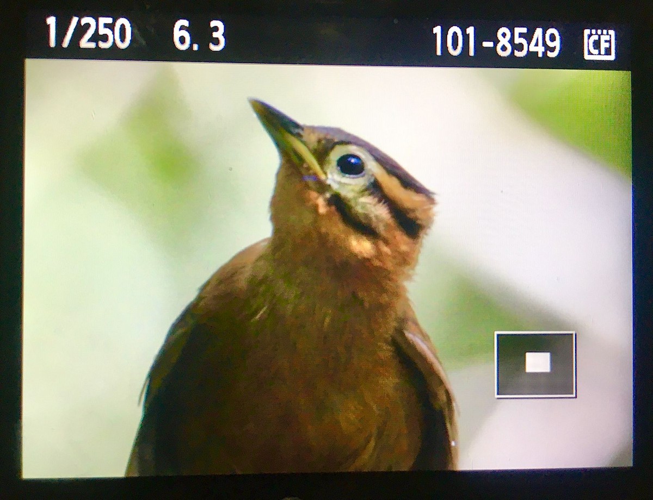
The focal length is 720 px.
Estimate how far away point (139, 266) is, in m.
0.07
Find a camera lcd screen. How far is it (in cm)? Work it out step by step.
Pixel: (218, 188)
Edge pixels: (26, 257), (629, 238)
Size in pixels = √((629 - 26)² + (257 - 238)²) = 603 px
Actual size ≈ 6.2 cm
Distance from the camera = focal length × actual size / size in pixels = 720 × 6.2 / 603 = 7.4 cm
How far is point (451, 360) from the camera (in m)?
0.07
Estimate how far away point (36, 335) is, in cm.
7.3
